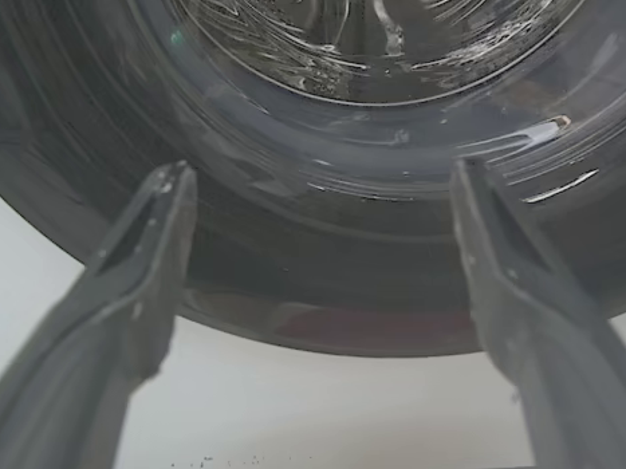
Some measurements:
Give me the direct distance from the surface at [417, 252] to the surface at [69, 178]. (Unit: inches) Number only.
7.5

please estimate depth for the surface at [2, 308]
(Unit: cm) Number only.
42.3

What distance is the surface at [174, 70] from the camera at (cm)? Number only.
34.3

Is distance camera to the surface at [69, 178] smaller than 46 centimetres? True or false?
true

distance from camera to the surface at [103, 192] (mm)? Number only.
334

